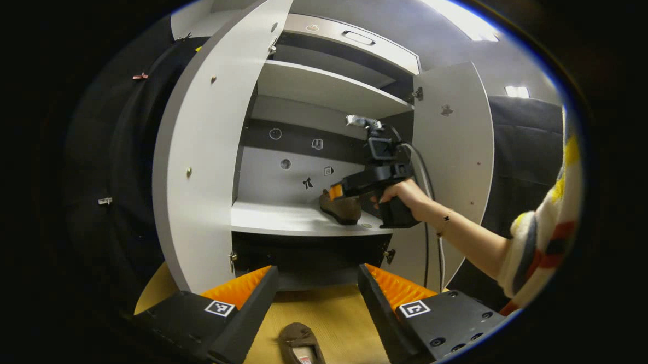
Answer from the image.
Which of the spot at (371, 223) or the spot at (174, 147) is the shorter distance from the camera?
Depth-wise, of the spot at (371, 223) and the spot at (174, 147), the nearer is the spot at (174, 147).
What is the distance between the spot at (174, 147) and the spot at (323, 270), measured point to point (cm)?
The distance from the spot at (174, 147) to the spot at (323, 270) is 54.2 cm.
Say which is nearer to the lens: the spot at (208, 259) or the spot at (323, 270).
Out of the spot at (208, 259) and the spot at (323, 270), closest to the camera is the spot at (208, 259).
